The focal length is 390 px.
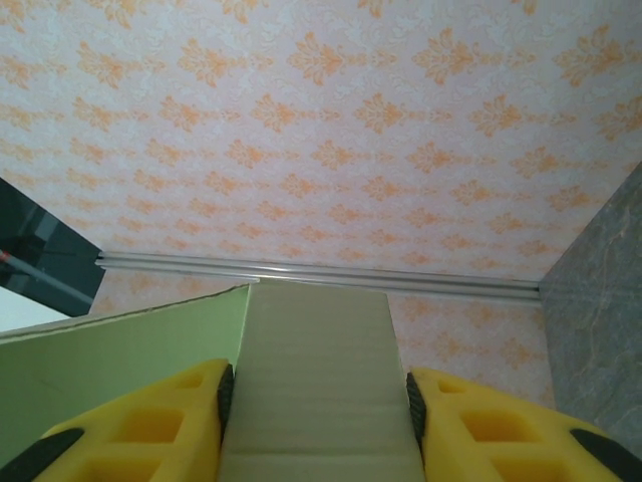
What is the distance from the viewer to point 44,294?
2384 mm

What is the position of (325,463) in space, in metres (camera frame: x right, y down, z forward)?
(0.000, 0.040, 0.069)

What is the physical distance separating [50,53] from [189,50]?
0.545 ft

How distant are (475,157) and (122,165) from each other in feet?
1.678

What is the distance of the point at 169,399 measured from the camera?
0.071 metres

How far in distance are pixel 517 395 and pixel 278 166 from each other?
1.848 feet

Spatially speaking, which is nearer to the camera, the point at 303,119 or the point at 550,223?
the point at 303,119

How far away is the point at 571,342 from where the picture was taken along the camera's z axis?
55.9cm

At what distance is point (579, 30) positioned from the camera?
1.066 ft

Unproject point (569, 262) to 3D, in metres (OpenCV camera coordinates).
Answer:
(0.365, 0.037, 0.581)

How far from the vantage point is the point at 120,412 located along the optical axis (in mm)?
65

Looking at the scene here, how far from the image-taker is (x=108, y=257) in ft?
3.029

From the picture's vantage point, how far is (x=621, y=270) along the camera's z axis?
446 millimetres

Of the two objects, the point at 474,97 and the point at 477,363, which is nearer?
the point at 474,97

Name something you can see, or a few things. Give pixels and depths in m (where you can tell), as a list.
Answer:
- green wall (111, 367)
- narrow panel (316, 373): 0.084 m

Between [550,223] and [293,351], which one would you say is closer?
[293,351]

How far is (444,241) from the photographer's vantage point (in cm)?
66.6

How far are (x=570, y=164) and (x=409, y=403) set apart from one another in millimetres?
489
